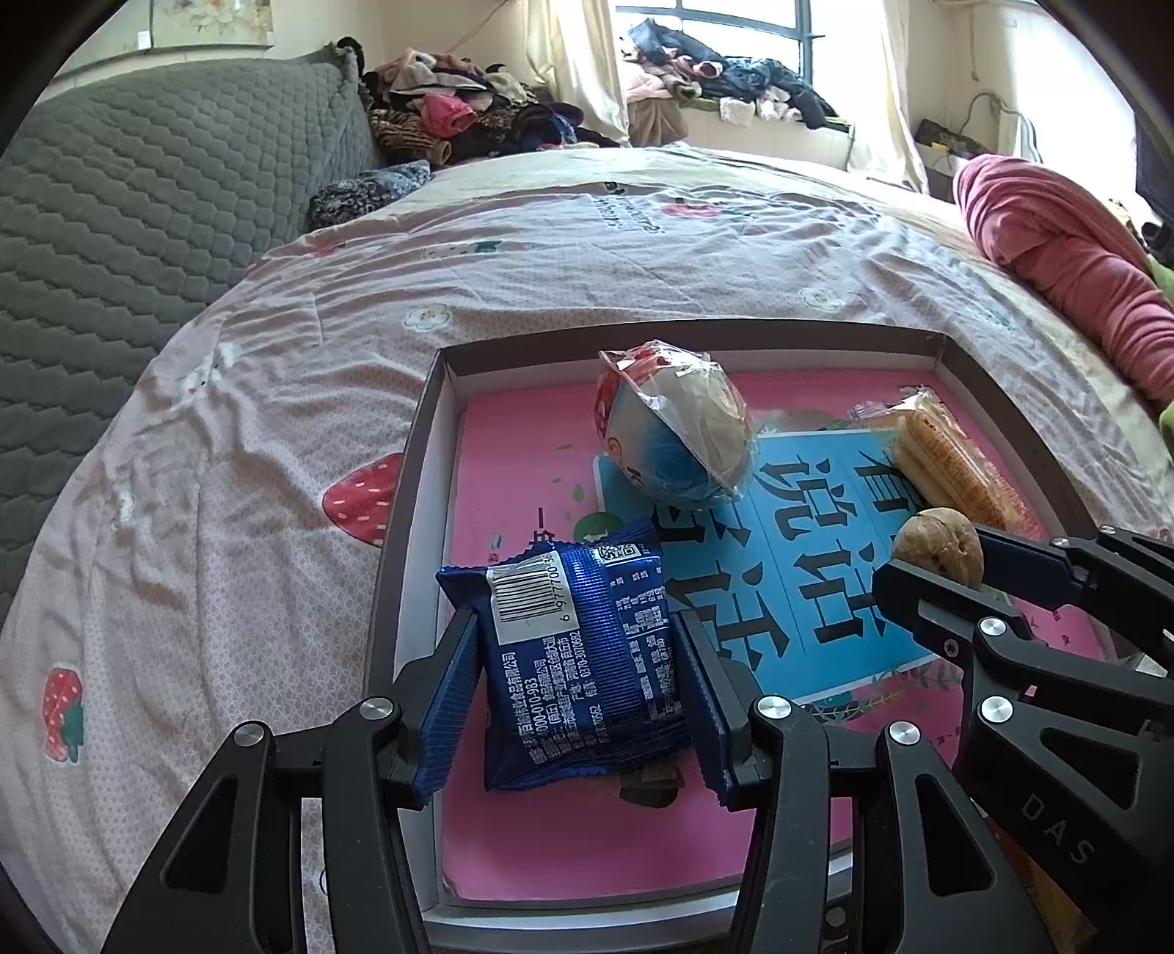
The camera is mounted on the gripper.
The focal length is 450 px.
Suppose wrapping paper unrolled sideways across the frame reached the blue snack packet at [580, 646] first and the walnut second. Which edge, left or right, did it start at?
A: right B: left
B
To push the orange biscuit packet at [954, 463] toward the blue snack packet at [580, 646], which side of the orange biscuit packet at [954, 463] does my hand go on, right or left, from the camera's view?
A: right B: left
A
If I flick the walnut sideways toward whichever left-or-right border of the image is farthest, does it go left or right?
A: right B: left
B
